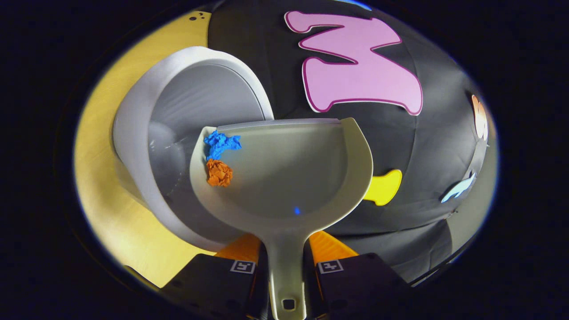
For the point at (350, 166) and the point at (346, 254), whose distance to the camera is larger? For the point at (350, 166) versus the point at (346, 254), the deeper object is the point at (350, 166).
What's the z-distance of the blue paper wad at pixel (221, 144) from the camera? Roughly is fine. The distance from the camera to the blue paper wad at pixel (221, 144) is 183 mm.
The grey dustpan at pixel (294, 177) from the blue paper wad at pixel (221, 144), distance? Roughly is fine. The grey dustpan at pixel (294, 177) and the blue paper wad at pixel (221, 144) sit about 112 mm from each other.
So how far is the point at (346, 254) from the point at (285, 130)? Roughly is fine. In the real scene, the point at (346, 254) and the point at (285, 130) are separated by 171 mm, point to point.
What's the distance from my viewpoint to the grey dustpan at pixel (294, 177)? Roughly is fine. From the lens, the grey dustpan at pixel (294, 177) is about 179 mm away.
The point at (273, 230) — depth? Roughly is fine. Seen from the camera, the point at (273, 230) lies at a depth of 125 mm.
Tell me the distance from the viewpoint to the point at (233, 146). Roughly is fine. The camera is separated from the point at (233, 146) by 189 mm.
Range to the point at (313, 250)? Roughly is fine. Seen from the camera, the point at (313, 250) lies at a depth of 91 mm.
